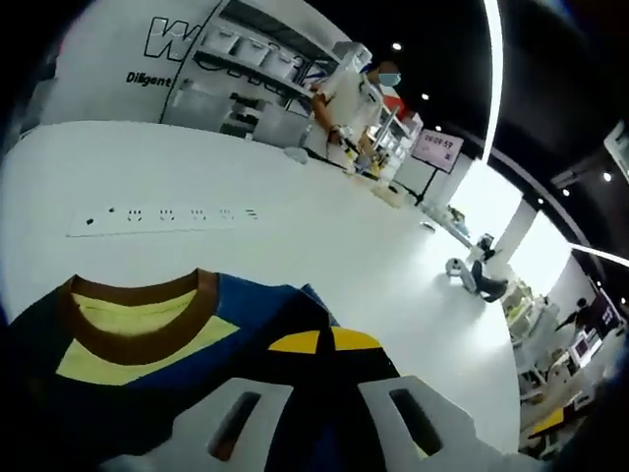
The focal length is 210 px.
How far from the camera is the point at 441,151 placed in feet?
5.054

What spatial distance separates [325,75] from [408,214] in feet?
8.355

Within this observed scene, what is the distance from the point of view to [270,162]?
0.596m

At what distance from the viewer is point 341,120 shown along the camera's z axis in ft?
3.611

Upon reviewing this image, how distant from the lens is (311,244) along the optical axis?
0.300 meters

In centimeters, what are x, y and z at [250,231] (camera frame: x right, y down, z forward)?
(-8.7, -0.5, 25.2)

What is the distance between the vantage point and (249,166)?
47.1 centimetres

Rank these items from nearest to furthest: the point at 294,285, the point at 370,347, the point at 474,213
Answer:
1. the point at 370,347
2. the point at 294,285
3. the point at 474,213

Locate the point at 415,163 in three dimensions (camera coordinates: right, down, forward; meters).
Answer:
(2.349, -1.767, 4.537)

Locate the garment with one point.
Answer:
[147, 354]

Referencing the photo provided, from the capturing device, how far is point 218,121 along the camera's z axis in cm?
127.8

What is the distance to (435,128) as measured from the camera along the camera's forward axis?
4318mm

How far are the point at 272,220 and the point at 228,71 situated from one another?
2374 mm

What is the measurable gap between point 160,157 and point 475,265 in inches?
34.46

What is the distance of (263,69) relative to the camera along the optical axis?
4.446 feet

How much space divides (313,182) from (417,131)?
4668 millimetres

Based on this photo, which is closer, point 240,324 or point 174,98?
point 240,324

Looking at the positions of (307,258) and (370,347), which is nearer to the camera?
(370,347)
